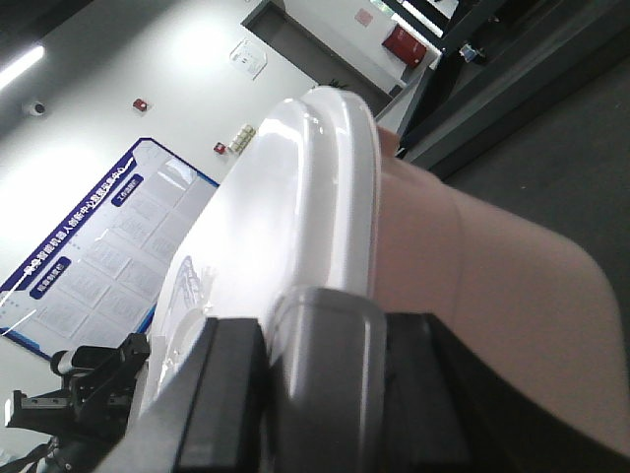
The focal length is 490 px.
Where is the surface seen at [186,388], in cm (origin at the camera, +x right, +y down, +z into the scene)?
(-2.2, 2.9, 8.4)

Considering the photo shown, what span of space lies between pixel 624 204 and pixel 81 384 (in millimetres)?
549

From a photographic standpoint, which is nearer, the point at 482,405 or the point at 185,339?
the point at 482,405

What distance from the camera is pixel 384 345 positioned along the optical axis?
3.82 inches

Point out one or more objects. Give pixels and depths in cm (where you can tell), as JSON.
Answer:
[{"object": "blue-framed wall poster", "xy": [89, 246]}, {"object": "grey moulded handle", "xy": [330, 365], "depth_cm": 9.3}]

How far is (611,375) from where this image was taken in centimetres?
17.4

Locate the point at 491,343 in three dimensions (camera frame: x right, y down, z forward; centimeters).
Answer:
(5.3, 3.7, 14.7)

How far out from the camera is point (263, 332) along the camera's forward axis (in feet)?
0.348

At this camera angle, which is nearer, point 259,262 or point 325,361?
point 325,361

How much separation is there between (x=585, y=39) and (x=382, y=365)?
893mm

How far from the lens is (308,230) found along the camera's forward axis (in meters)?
0.116

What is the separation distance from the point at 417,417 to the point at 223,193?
7.93 inches

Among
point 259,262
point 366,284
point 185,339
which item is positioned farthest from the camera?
point 185,339

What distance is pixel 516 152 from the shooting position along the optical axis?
3.094 ft

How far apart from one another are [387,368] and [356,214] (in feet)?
0.128

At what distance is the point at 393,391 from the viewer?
8.7cm

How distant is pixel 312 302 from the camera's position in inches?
3.98

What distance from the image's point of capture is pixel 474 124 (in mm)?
1025
